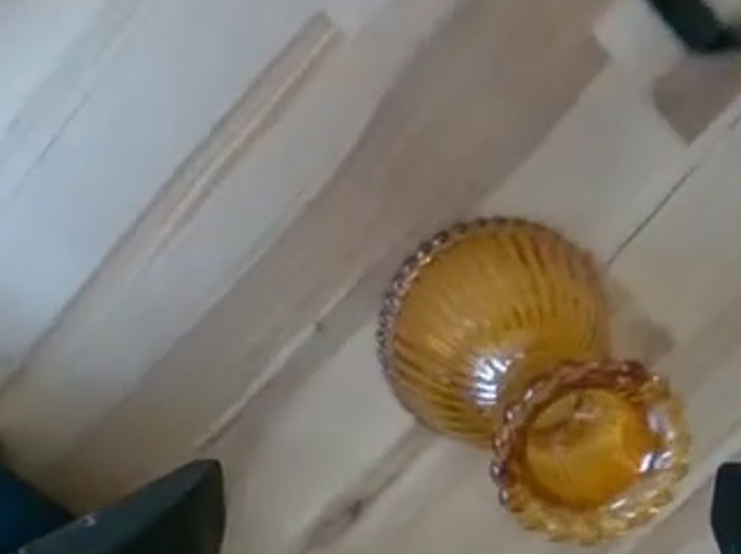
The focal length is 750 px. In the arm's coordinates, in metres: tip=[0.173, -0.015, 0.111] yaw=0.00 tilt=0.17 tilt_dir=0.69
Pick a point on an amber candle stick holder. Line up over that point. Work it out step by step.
Amber candle stick holder: pixel (575, 428)
Spot straight below the gripper: (387, 353)
Offset right in the picture ≈ 0.028 m
Offset up in the picture ≈ -0.001 m
Picture right, in the arm's axes = (cos(yaw), sin(yaw)) = (cos(0.00), sin(0.00)) = (1.000, 0.000)
Picture up, in the arm's axes = (-sin(yaw), cos(yaw)) = (0.000, 1.000)
Move = offset right · picture right + offset up · picture up = 0.028 · (1.000, 0.000) + (-0.001) · (0.000, 1.000) = (0.028, -0.001) m
Target = tip + move = (0.173, -0.015) + (0.028, -0.001) = (0.201, -0.016) m
Length of the move = √(0.028² + (-0.001)²) = 0.028 m
Lined up before the move (within 0.02 m)? 0.028 ≥ 0.02, so no
